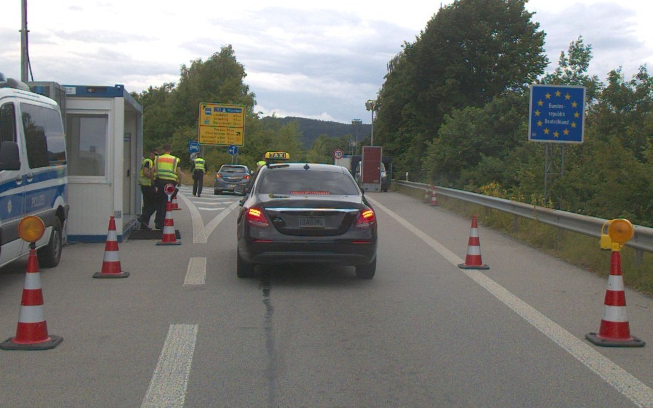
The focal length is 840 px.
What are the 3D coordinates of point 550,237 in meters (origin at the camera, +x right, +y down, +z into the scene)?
(4.37, 0.63, 16.32)

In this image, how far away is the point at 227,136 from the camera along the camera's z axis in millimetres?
61137

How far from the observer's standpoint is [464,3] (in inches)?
2061

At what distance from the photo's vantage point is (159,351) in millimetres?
6823

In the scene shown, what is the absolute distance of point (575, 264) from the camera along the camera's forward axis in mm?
13352

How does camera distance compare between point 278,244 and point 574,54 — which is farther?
point 574,54

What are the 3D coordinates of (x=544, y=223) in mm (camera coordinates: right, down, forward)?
(4850, 407, 18583)

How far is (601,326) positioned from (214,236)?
1014 centimetres

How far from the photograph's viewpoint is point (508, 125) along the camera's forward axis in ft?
109

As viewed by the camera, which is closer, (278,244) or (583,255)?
(278,244)

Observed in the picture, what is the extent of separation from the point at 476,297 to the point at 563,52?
32539mm

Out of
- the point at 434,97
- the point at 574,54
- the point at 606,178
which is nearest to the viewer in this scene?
the point at 606,178

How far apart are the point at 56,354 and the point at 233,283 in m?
3.93

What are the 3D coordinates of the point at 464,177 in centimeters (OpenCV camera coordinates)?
(541, -98, 3280)

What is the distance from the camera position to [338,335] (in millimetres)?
7530

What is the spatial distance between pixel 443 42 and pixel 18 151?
4376 centimetres

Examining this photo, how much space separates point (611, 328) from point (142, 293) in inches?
208

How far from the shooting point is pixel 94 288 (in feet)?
34.8

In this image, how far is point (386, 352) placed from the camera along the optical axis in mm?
6889

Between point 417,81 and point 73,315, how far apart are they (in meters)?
45.5

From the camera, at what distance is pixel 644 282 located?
433 inches

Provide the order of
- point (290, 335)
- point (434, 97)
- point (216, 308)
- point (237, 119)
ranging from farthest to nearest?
point (237, 119) > point (434, 97) > point (216, 308) > point (290, 335)

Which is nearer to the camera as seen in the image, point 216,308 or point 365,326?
point 365,326
